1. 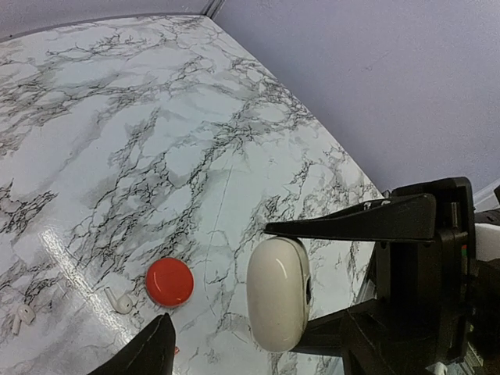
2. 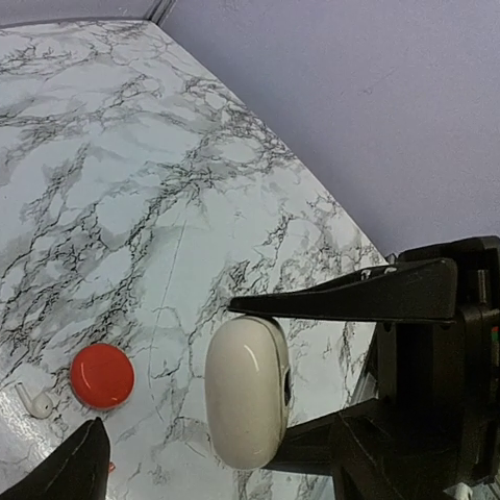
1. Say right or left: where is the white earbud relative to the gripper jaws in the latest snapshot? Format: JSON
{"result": "left"}
